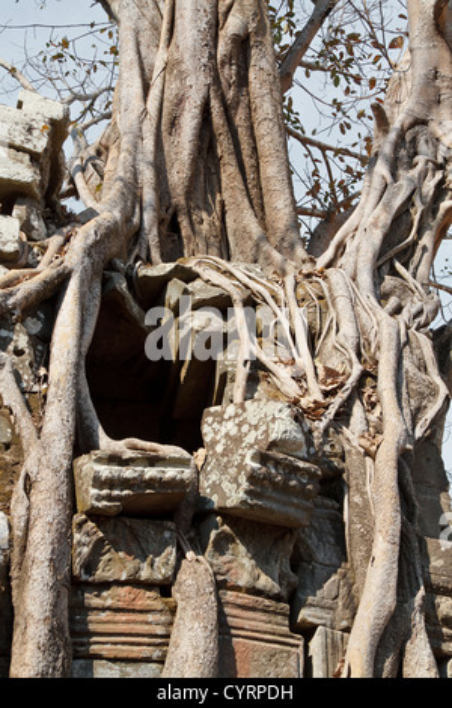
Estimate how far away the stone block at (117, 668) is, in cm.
318.4
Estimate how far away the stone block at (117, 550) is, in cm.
335.7
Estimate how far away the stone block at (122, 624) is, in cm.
325.6
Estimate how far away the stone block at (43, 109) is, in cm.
471.9
